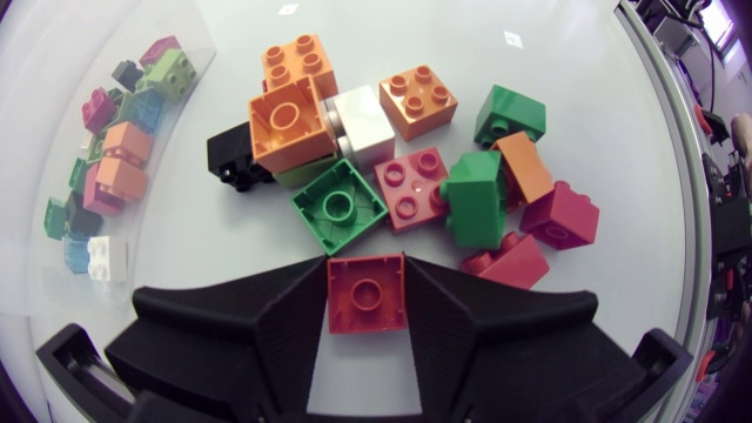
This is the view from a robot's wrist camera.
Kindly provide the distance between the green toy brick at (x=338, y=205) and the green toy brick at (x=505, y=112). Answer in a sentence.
As the crow flies, the green toy brick at (x=338, y=205) to the green toy brick at (x=505, y=112) is 9.1 centimetres.
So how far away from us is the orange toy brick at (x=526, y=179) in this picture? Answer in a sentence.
The orange toy brick at (x=526, y=179) has a depth from the camera of 10.1 centimetres.
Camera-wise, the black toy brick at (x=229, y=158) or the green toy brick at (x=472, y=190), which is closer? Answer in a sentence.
In the comparison between the black toy brick at (x=229, y=158) and the green toy brick at (x=472, y=190), the closer to the camera is the green toy brick.
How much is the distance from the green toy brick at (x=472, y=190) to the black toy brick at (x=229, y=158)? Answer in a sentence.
The 3D distance between the green toy brick at (x=472, y=190) and the black toy brick at (x=229, y=158) comes to 10.7 centimetres.
